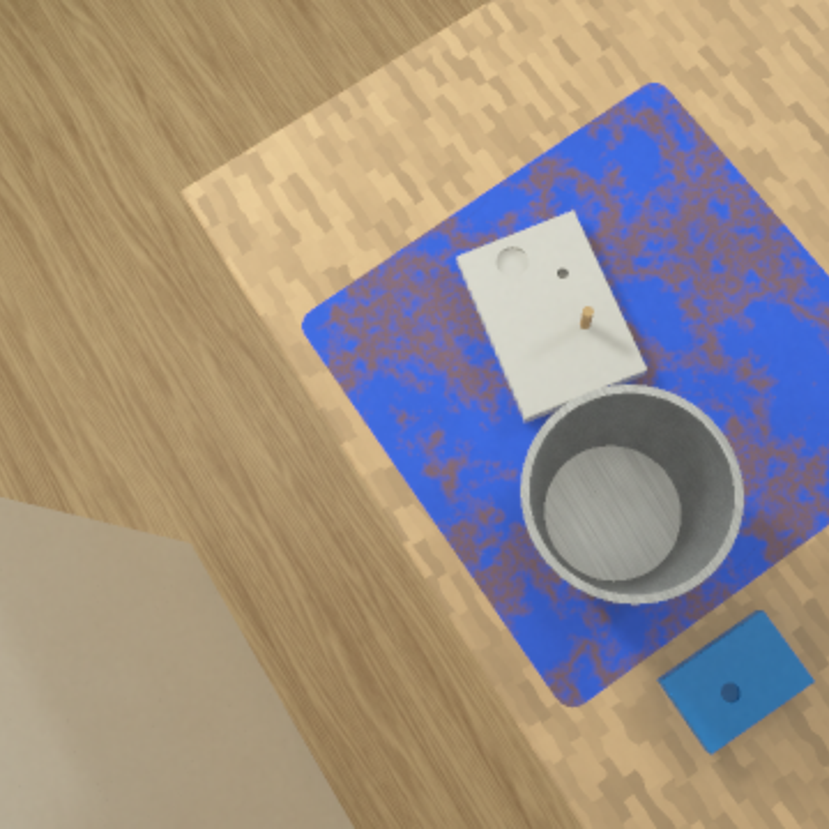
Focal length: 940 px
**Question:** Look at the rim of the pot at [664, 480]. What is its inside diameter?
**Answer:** 4 inches

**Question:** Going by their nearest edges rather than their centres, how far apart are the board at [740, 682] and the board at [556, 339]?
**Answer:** 7 inches

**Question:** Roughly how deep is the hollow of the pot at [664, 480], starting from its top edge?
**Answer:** 4 inches

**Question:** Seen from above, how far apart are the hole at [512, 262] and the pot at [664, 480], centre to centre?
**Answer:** 7 inches

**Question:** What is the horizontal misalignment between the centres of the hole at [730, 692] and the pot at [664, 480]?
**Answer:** 5 inches

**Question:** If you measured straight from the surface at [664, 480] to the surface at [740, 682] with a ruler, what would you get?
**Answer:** 5 inches

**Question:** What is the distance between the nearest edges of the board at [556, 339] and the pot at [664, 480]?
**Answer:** 1 inch

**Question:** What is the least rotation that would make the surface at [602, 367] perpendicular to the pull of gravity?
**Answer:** 0°

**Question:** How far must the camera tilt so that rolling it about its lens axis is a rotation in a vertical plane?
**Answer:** 76°

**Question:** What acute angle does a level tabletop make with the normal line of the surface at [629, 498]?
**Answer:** 90°

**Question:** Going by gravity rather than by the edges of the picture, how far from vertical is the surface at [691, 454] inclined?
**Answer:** 7°

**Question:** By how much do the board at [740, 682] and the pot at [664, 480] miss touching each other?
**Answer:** 2 inches

